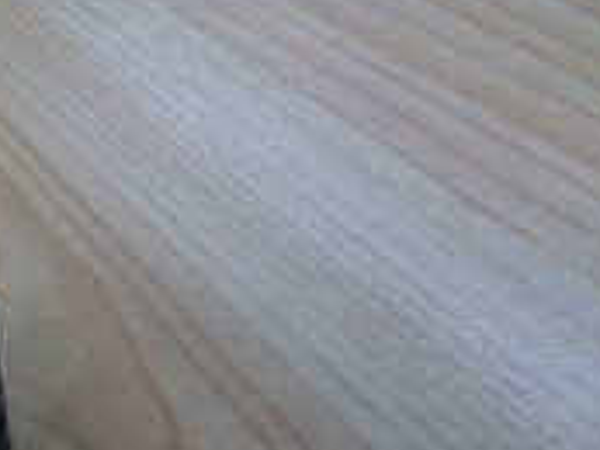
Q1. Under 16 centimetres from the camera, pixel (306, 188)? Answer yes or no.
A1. yes

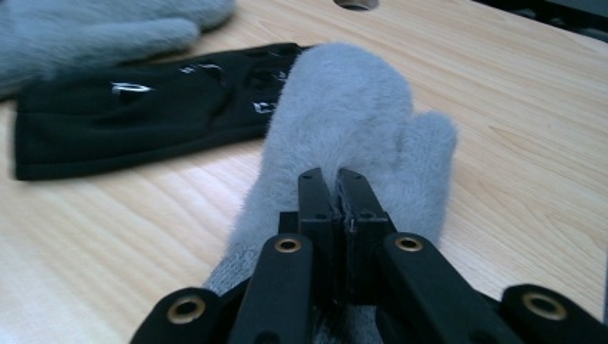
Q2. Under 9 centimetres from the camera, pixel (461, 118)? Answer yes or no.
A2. no

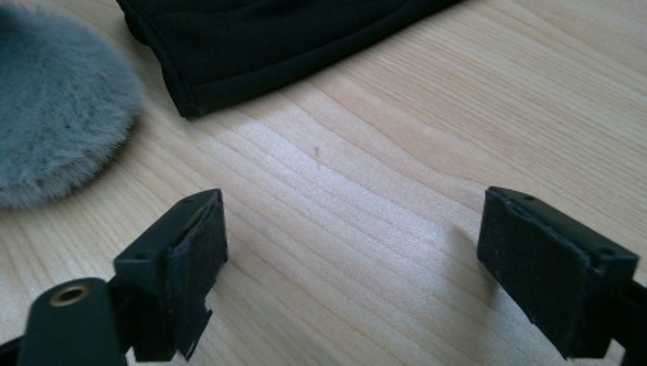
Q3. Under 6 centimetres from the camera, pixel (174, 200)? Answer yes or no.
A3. no

